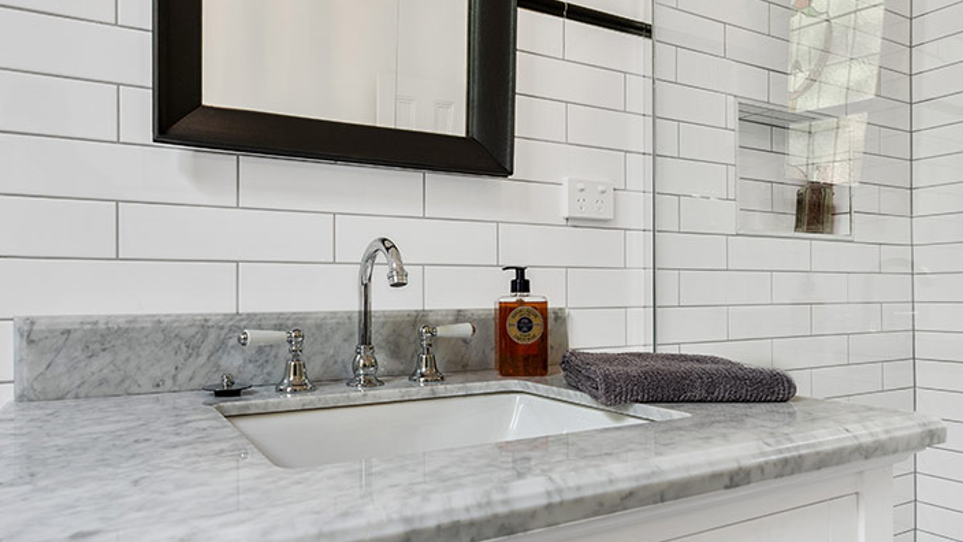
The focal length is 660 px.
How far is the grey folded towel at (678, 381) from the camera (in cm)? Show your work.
Endpoints: (563, 377), (795, 383)
Actual size ≈ 28.6 cm
Size in the image = √((795 − 563)² + (383 − 377)²) = 232 px
Distance from the camera = focal length × actual size / size in the image = 660 × 28.6 / 232 = 81.4 cm
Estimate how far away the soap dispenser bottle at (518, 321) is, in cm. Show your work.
Endpoints: (522, 266), (521, 377)
Actual size ≈ 18.7 cm
Size in the image = √((522 − 521)² + (377 − 266)²) = 111 px
Distance from the camera = focal length × actual size / size in the image = 660 × 18.7 / 111 = 111.2 cm
